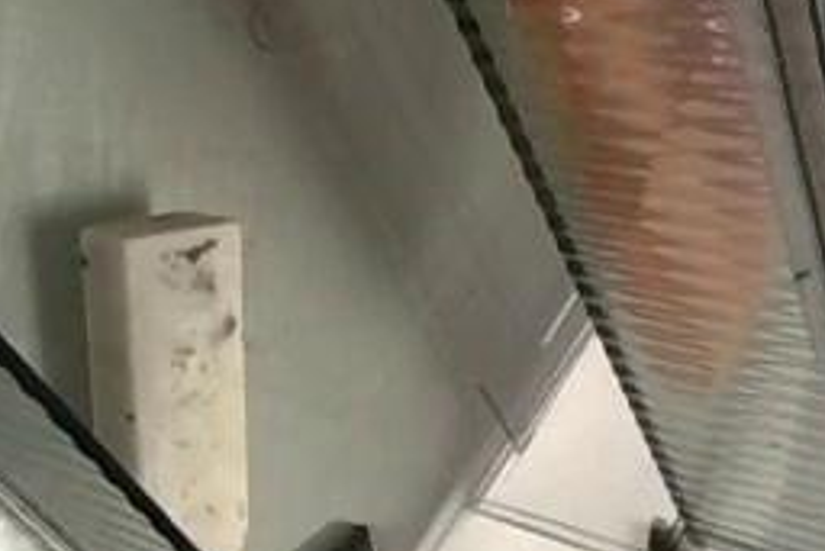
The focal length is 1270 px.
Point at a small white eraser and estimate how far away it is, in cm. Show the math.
Position in the image: (165, 388)
Opposite edges: (88, 391), (242, 389)
Apparent size = sqrt((242 - 88)^2 + (391 - 389)^2) = 154 px
Actual size ≈ 2.3 cm
Distance = focal length * actual size / apparent size = 1270 * 2.3 / 154 = 19.0 cm
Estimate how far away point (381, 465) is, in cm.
25.6
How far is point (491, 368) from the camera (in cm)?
28.0
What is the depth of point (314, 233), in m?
0.225
